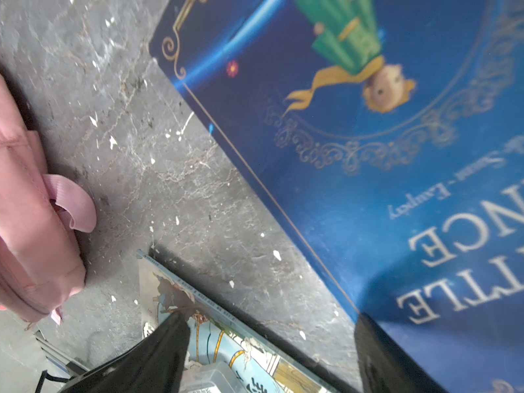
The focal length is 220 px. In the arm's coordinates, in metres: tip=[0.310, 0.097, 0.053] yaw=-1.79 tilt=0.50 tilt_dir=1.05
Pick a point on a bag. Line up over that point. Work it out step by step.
Bag: pixel (29, 206)
Going straight down, the gripper lands at: (302, 264)
Offset right in the image ≈ -0.249 m
Offset up in the image ≈ 0.005 m
Image right, in the arm's axes = (cos(yaw), sin(yaw)) = (cos(-1.79), sin(-1.79)) = (-0.217, -0.976)
Image up, in the arm's axes = (-sin(yaw), cos(yaw)) = (0.976, -0.217)
Move = offset right · image right + offset up · image up = -0.249 · (-0.217, -0.976) + 0.005 · (0.976, -0.217) = (0.059, 0.242) m
New position = tip + move = (0.310, 0.097) + (0.059, 0.242) = (0.369, 0.339) m
Length of the move = √(0.059² + 0.242²) = 0.249 m
Lined up already (within 0.02 m)? 0.249 ≥ 0.02, so no
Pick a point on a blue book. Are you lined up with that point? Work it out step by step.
Blue book: pixel (402, 121)
Going straight down, the gripper lands at: (302, 264)
Offset right in the image ≈ 0.039 m
Offset up in the image ≈ 0.076 m
Image right, in the arm's axes = (cos(yaw), sin(yaw)) = (cos(-1.79), sin(-1.79)) = (-0.217, -0.976)
Image up, in the arm's axes = (-sin(yaw), cos(yaw)) = (0.976, -0.217)
Move = offset right · image right + offset up · image up = 0.039 · (-0.217, -0.976) + 0.076 · (0.976, -0.217) = (0.066, -0.055) m
New position = tip + move = (0.310, 0.097) + (0.066, -0.055) = (0.376, 0.042) m
Length of the move = √(0.066² + (-0.055)²) = 0.086 m
Lined up (within 0.02 m)? 0.086 ≥ 0.02, so no
